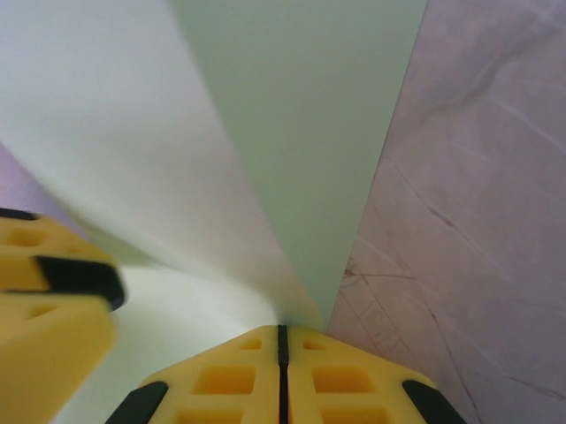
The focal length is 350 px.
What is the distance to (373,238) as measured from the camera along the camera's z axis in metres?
0.071

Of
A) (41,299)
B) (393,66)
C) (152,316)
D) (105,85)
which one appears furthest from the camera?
(152,316)

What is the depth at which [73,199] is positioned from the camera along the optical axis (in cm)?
13.6

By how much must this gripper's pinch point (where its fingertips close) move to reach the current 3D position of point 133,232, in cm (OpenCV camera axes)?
(-5.1, -2.8, 2.5)

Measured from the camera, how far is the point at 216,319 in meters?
0.107

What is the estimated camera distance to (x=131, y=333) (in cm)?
14.1

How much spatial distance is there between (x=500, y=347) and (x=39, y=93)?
16.0cm

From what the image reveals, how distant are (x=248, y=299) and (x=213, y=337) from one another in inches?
0.99

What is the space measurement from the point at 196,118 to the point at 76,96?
57mm

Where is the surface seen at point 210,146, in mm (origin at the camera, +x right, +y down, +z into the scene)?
(-17, -17, 87)

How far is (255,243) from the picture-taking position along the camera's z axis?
8.8cm

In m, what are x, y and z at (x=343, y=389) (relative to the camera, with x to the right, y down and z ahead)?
(0.013, 0.036, 0.072)

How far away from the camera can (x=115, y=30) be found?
0.095 m

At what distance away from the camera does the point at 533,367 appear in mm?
61

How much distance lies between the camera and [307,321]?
3.42 inches

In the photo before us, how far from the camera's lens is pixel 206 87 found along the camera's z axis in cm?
8.3

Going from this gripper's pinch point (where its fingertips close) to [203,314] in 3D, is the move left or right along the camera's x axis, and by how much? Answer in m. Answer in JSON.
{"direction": "left", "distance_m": 0.025}

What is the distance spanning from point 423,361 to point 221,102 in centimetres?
7.3

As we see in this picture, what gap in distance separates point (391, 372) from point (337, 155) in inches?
1.70

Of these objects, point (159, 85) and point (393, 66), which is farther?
point (159, 85)

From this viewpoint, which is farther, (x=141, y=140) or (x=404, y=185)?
(x=141, y=140)

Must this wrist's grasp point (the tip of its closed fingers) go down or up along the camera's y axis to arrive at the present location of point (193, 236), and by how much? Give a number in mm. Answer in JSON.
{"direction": "up", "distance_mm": 28}

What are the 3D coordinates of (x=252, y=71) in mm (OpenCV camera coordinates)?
(-6, -30, 75)

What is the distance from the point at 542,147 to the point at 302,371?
0.183 feet

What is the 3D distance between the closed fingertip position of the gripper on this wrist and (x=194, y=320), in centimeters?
3.6

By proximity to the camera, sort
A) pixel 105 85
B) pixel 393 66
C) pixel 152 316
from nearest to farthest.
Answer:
pixel 393 66
pixel 105 85
pixel 152 316

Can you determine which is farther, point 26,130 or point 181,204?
point 26,130
